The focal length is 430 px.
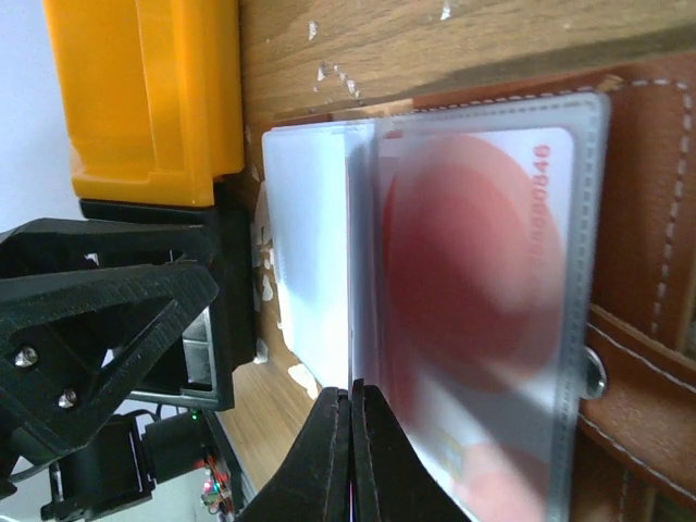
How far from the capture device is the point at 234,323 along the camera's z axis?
0.780ft

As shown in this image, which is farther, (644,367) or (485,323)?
(485,323)

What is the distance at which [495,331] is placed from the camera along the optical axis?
0.088 m

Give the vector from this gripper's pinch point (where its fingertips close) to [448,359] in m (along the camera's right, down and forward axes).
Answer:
(0.023, -0.010, 0.006)

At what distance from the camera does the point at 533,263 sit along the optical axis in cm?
7.8

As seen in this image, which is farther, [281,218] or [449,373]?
[281,218]

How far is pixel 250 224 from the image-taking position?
0.236m

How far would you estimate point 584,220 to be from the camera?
0.231 ft

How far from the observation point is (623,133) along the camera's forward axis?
68mm

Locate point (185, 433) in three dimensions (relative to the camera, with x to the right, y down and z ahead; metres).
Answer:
(-0.171, 0.178, 0.441)

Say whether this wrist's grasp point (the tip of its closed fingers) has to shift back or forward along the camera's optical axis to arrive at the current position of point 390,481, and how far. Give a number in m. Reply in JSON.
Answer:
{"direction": "back", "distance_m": 0.040}

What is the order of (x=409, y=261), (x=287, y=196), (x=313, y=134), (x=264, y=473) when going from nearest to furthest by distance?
(x=409, y=261), (x=313, y=134), (x=287, y=196), (x=264, y=473)

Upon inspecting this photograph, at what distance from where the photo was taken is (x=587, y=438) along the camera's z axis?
7.9cm

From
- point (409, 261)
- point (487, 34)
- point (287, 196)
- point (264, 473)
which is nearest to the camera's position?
point (487, 34)

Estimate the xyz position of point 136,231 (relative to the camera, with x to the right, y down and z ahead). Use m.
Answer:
(-0.092, -0.014, 0.183)

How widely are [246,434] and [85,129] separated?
25.7 cm

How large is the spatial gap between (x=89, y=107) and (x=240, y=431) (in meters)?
0.272

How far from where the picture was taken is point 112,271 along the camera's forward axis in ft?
0.480

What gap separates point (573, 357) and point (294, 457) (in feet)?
0.170

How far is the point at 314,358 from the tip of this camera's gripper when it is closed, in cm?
6.5

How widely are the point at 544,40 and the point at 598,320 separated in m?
0.051

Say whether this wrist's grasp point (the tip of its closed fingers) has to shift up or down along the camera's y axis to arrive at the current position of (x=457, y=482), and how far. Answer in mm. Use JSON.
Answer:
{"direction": "down", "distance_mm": 23}

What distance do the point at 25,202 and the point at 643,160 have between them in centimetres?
70.6

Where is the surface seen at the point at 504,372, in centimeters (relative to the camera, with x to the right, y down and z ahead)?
(3.2, 2.3, 8.8)

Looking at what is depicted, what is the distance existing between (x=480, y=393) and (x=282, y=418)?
7.09 inches

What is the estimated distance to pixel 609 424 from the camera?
0.246 ft

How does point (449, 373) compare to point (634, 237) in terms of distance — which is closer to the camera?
point (634, 237)
